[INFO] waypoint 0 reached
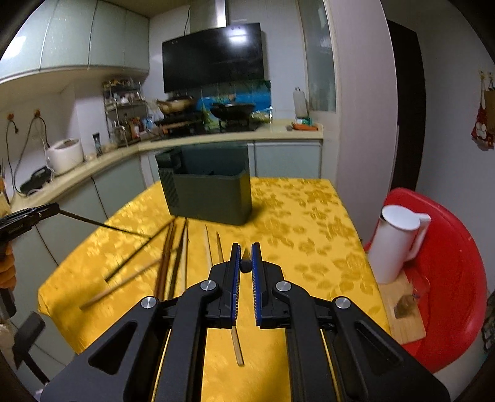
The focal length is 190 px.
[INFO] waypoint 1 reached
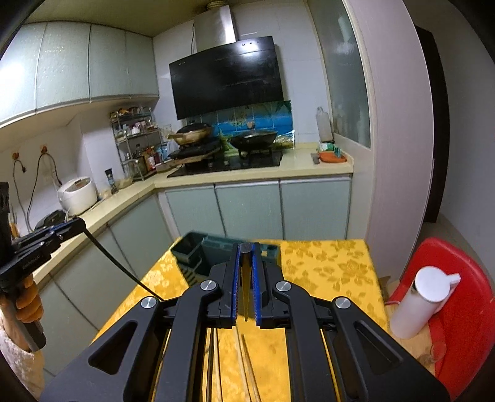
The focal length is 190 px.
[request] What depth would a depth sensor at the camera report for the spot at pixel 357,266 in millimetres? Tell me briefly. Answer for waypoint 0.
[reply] It's about 272 mm away.
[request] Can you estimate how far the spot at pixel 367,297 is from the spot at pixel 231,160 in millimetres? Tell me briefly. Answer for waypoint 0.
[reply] Somewhere around 353 mm.
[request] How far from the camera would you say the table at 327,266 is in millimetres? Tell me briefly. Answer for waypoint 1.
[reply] Around 454 mm.
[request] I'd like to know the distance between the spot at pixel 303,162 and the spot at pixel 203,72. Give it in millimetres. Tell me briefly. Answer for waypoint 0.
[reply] My estimate is 1060 mm.
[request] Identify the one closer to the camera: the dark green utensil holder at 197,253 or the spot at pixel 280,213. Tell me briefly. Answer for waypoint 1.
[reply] Going with the dark green utensil holder at 197,253.
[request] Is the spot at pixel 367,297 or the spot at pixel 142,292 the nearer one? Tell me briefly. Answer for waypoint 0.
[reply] Going with the spot at pixel 367,297.
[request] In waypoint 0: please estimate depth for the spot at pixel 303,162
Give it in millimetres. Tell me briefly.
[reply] It's about 1048 mm away.
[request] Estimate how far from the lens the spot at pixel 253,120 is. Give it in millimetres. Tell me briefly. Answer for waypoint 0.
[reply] The depth is 1482 mm.
